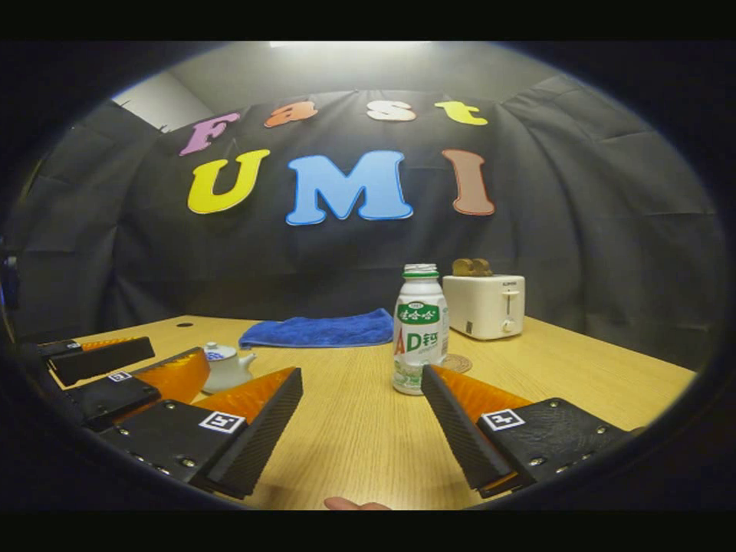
Question: Based on this photo, what's the distance between the toaster located at (484,305) and the coaster located at (458,363)?
Answer: 6.4 in

Question: Is the toaster located at (484,305) at a shallower depth than the coaster located at (458,363)? (Y/N)
Answer: N

Question: What's the depth of pixel (428,196) in this frame?
Answer: 24.5 in

Question: How far off is pixel (267,225) from pixel (428,196)?
Answer: 18.7 in

Question: So how far away from us is pixel (363,415) in this picture?
Answer: 8.0 in

Question: How far is pixel (366,244) from where the picture was taken?
Answer: 24.7 in

Question: How far is pixel (392,409) from where the picture was taken?
Answer: 8.4 in

Question: Please report how much more distance separates the camera from pixel (267,225) than from pixel (265,343).
Answer: 8.4 in

